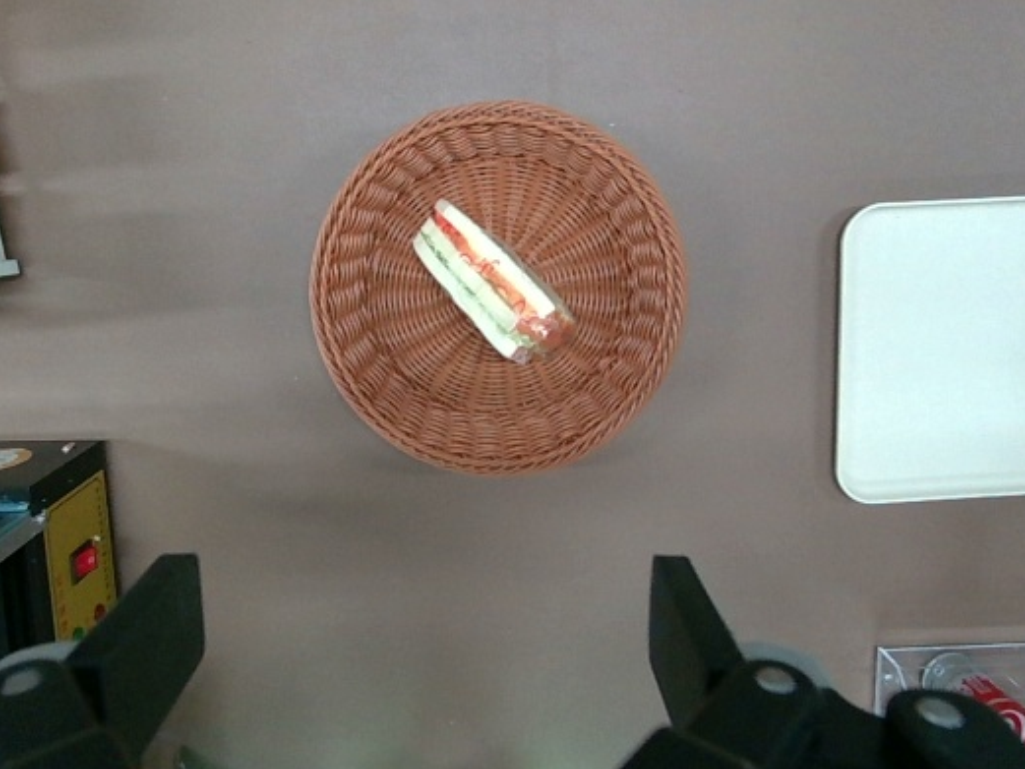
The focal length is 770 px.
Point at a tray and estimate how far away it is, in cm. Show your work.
Location: (976, 327)
Endpoints: (974, 201), (974, 496)
Size in pixels = 496 - 201 = 295 px
Physical size ~ 25.3 cm
Depth = focal length * physical size / size in pixels = 770 * 25.3 / 295 = 66.0 cm
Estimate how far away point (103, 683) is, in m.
0.107
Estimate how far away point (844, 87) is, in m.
0.605
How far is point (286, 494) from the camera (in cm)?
64.8
